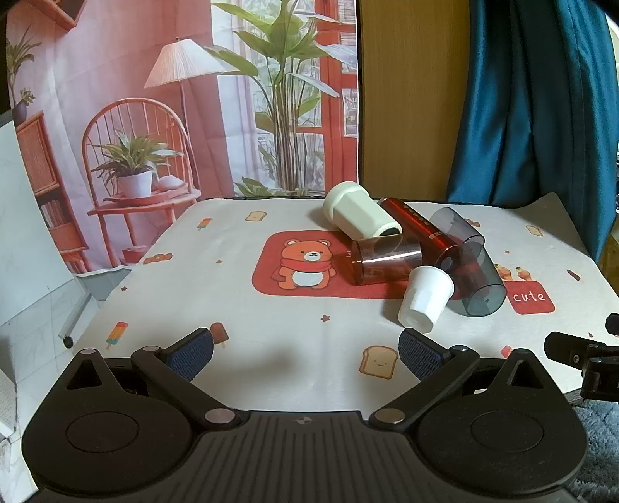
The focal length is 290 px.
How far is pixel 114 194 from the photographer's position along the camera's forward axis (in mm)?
809

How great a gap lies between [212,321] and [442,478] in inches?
14.51

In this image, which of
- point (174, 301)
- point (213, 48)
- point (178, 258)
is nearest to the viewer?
point (174, 301)

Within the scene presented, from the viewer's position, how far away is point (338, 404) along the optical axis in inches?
10.77

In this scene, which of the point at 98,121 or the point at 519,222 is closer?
the point at 519,222

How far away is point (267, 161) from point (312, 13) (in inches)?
18.11

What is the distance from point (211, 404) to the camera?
0.064 m

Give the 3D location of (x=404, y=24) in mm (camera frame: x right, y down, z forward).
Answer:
(241, -576, 496)

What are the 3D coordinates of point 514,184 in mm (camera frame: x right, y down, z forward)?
(515, -189, 558)

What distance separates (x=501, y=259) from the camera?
44.3cm

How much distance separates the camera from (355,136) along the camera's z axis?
0.778m

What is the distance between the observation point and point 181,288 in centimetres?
42.9

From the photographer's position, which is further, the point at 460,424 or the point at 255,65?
the point at 255,65

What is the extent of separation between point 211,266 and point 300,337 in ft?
0.697

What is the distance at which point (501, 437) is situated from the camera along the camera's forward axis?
0.044 m

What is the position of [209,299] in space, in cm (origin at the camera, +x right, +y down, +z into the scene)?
(-13.9, 5.6, 40.7)

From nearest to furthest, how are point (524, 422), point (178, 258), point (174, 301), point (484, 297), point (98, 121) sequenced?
point (524, 422), point (484, 297), point (174, 301), point (178, 258), point (98, 121)

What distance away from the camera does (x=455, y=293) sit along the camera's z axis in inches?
14.49

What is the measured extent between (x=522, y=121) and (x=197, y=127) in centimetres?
82.7

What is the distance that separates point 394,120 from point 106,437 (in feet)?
2.618

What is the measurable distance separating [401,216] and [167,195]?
28.12 inches

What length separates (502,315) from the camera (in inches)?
13.49

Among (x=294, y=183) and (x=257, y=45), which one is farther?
(x=294, y=183)
